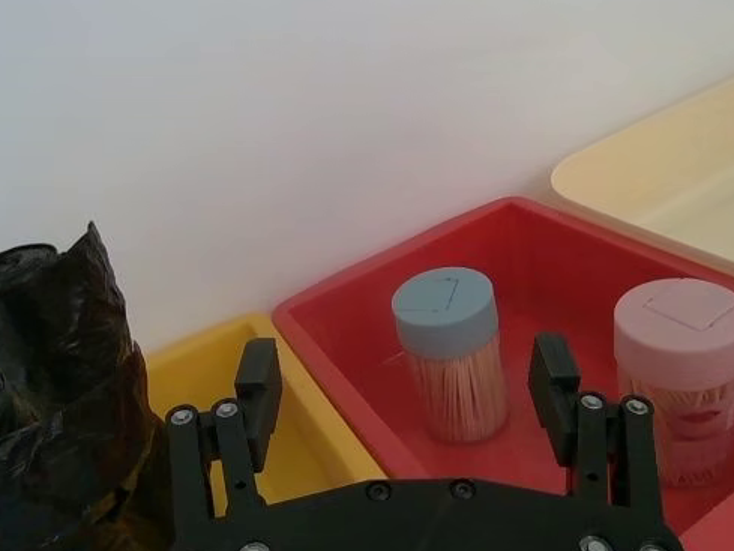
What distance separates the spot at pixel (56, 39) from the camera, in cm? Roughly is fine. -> 26 centimetres
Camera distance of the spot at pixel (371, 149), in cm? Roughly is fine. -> 36 centimetres
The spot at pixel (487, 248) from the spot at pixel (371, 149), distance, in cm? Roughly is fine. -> 10 centimetres
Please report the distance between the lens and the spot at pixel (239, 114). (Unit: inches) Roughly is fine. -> 12 inches
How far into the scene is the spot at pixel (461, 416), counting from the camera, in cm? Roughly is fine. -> 31 centimetres
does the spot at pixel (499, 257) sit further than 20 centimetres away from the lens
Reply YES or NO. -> YES
